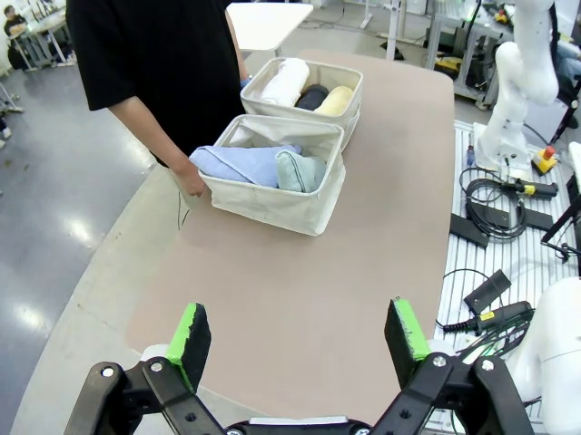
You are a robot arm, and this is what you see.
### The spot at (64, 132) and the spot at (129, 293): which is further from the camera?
Looks like the spot at (64, 132).

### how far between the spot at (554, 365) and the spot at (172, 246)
approx 0.775 m

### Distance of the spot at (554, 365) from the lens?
0.332 m, roughly.

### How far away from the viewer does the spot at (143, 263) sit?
Roughly 1.729 m from the viewpoint.

